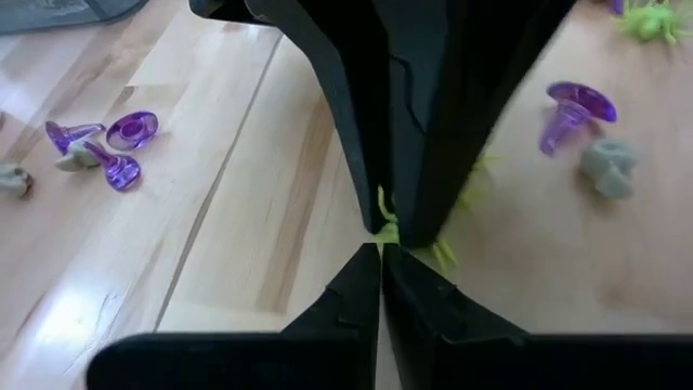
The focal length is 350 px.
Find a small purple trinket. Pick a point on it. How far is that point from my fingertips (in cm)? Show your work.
Where the fingertips would meet: pixel (382, 259), depth ≈ 11.0 cm
Small purple trinket: pixel (583, 103), depth ≈ 12.1 cm
Forward = object depth - fingertip depth = 12.1 - 11.0 = 1.1 cm
Right of the fingertips ≈ 7.1 cm
Down from the fingertips ≈ -5.2 cm
Distance = √(forward² + right² + down²) = √(1.1² + 7.1² + (-5.2)²) = 8.9 cm
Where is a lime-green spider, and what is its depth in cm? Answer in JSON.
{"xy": [648, 21], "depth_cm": 13.8}
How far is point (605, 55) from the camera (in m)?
0.14
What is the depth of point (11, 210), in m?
0.16
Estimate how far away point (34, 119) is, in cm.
19.8
